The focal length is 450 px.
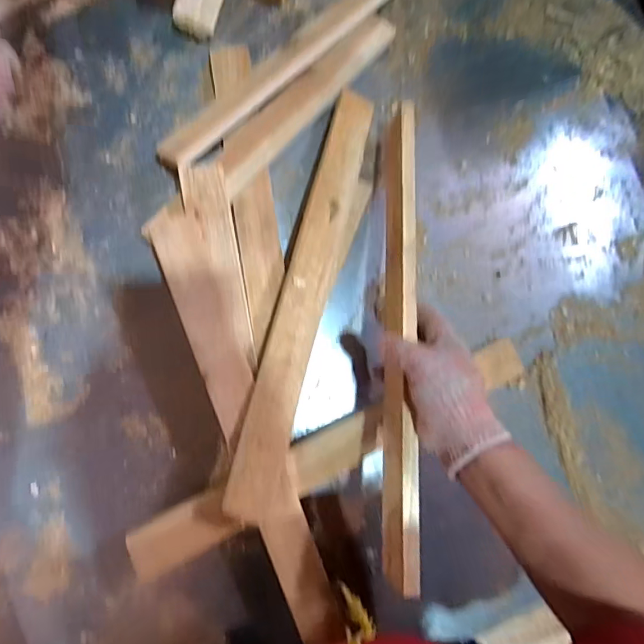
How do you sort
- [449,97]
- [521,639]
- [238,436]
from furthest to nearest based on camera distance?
[521,639] > [449,97] > [238,436]

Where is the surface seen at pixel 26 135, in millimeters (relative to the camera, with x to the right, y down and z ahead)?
(-354, -223, 512)

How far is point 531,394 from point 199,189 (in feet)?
1.573

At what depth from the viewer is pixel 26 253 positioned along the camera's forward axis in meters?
0.497

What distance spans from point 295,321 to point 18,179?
14.65 inches

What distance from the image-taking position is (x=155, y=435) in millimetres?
501

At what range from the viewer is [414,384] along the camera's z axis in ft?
1.351

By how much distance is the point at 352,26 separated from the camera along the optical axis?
0.562 meters

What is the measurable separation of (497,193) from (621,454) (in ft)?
1.235

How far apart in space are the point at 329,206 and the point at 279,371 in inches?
7.83

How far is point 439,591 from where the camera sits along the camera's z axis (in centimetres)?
55.6

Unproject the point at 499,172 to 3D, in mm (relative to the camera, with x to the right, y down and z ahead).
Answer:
(234, -199, 626)

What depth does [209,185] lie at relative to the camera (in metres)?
0.482

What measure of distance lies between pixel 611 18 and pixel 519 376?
1.765ft

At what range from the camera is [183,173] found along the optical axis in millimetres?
474

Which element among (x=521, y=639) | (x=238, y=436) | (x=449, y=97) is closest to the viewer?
(x=238, y=436)

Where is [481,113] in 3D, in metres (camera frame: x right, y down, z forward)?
(0.213, -0.282, 0.635)

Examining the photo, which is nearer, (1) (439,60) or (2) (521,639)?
(1) (439,60)

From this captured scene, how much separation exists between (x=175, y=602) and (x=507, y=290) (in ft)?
1.810

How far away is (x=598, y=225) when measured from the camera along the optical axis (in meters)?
0.648

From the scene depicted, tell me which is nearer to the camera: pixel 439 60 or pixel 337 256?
pixel 337 256

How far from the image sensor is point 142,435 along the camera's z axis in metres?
0.498

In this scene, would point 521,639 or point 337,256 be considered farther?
point 521,639
